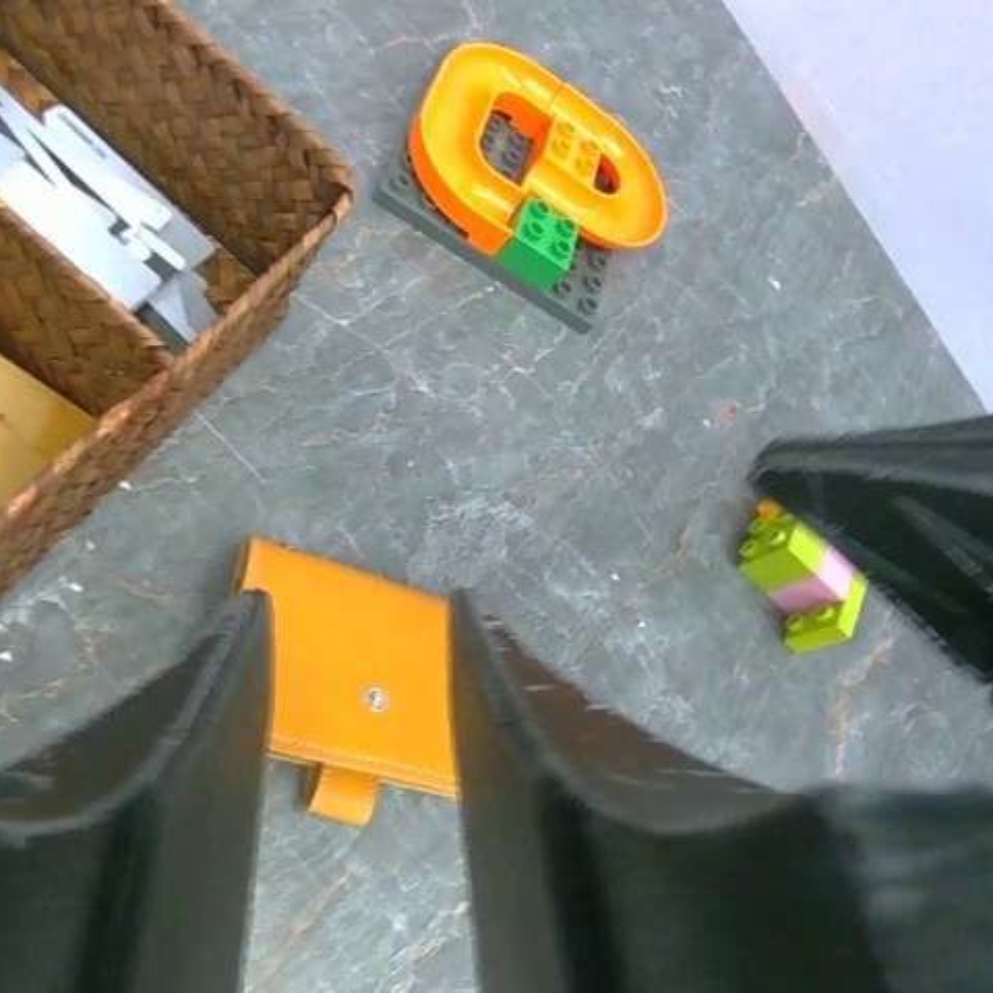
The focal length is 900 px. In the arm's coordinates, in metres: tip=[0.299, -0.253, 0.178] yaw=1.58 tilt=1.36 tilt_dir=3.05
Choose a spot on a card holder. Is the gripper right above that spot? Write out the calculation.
Card holder: at (358, 673)
Going straight down, the gripper lands at: (145, 767)
Gap right in the image ~ 0.064 m
Gap up in the image ~ 0.031 m
Image right, in the arm's axes = (cos(yaw), sin(yaw)) = (cos(1.58), sin(1.58)) = (-0.009, 1.000)
Image up, in the arm's axes = (-sin(yaw), cos(yaw)) = (-1.000, -0.009)
Move = gap right * image right + gap up * image up = 0.064 * (-0.009, 1.000) + 0.031 * (-1.000, -0.009) = (-0.032, 0.064) m
New position = tip + move = (0.299, -0.253) + (-0.032, 0.064) = (0.267, -0.189) m
Length of the move = sqrt((-0.032)**2 + 0.064**2) = 0.072 m
Lined up (within 0.02 m)? 0.072 >= 0.02, so no
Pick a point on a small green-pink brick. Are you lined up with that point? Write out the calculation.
Small green-pink brick: at (801, 569)
Going straight down, the gripper lands at: (145, 767)
Gap right in the image ~ 0.293 m
Gap up in the image ~ 0.104 m
Image right, in the arm's axes = (cos(yaw), sin(yaw)) = (cos(1.58), sin(1.58)) = (-0.009, 1.000)
Image up, in the arm's axes = (-sin(yaw), cos(yaw)) = (-1.000, -0.009)
Move = gap right * image right + gap up * image up = 0.293 * (-0.009, 1.000) + 0.104 * (-1.000, -0.009) = (-0.107, 0.292) m
New position = tip + move = (0.299, -0.253) + (-0.107, 0.292) = (0.192, 0.039) m
Length of the move = sqrt((-0.107)**2 + 0.292**2) = 0.311 m
Lined up (within 0.02 m)? 0.311 >= 0.02, so no
